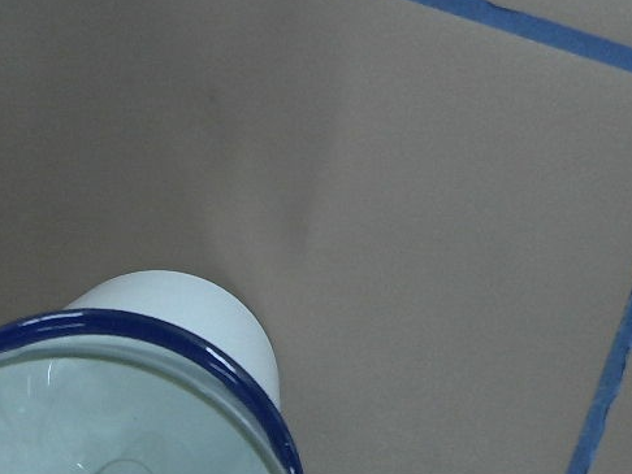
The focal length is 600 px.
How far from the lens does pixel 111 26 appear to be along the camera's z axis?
0.234 metres

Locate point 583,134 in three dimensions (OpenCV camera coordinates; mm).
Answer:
(109, -42, 252)

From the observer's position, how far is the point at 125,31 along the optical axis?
234 millimetres

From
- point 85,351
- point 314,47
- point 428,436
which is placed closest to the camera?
point 85,351

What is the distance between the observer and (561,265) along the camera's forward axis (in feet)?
0.846

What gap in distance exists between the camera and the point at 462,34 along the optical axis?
9.59 inches

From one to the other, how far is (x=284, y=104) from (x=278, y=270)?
68mm

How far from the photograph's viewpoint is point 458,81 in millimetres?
246

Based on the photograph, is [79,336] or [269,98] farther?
[269,98]

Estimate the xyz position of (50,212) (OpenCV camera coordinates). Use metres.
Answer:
(-0.108, -0.010, 0.240)

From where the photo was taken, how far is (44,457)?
0.159m

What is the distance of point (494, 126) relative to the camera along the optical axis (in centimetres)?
24.9

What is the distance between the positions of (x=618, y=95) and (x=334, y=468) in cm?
19.5

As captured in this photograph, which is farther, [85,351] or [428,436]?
[428,436]

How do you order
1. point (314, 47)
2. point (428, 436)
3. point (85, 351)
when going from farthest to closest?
point (428, 436)
point (314, 47)
point (85, 351)

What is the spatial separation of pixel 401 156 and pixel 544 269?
0.252ft

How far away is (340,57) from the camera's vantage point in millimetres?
241

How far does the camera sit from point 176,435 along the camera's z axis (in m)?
0.159

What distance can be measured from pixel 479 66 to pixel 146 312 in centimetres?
16.2

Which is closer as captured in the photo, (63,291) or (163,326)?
(163,326)

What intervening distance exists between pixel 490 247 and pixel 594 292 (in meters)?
0.049

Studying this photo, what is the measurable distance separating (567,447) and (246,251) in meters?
0.162

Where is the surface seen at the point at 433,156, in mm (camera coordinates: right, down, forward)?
(48, -33, 249)
